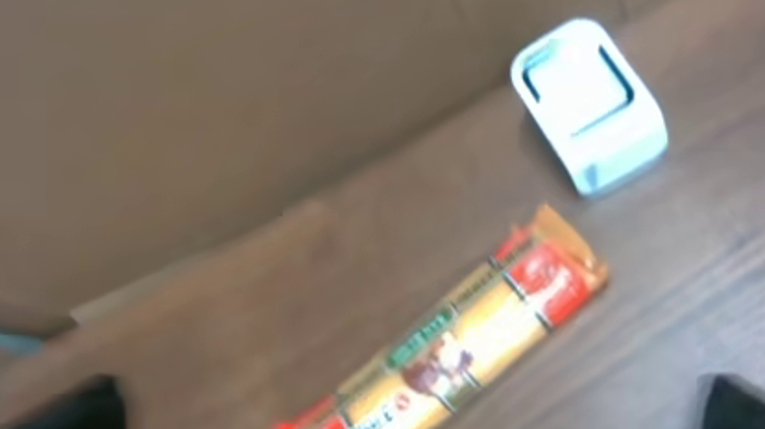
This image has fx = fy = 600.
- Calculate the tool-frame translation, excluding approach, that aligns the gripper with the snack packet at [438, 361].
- 0.030 m right, 0.282 m down
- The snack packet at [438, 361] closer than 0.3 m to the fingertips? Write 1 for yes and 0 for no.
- 0
